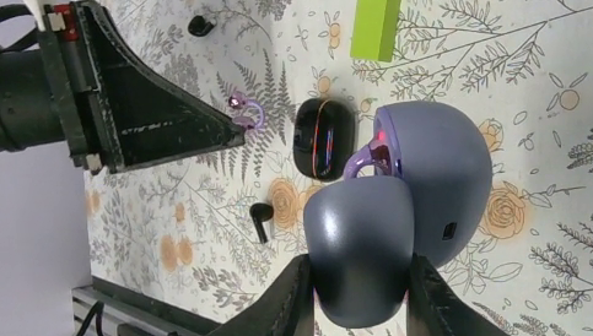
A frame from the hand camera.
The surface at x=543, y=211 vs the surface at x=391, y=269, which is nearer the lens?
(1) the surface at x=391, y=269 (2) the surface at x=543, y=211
(1)
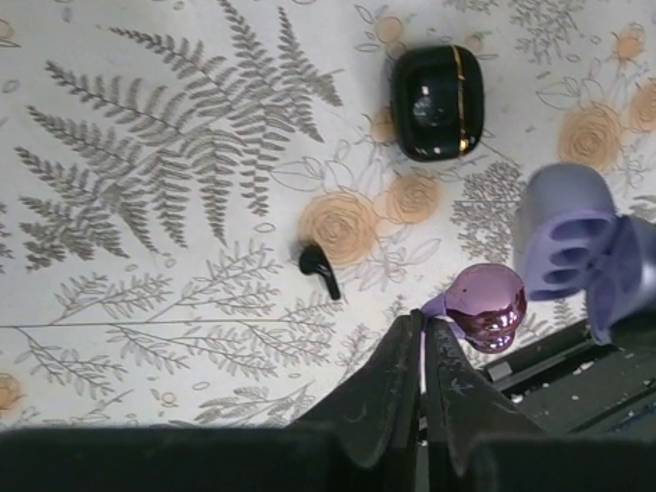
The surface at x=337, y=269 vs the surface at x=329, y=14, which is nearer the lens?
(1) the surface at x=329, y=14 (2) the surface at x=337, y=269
(1)
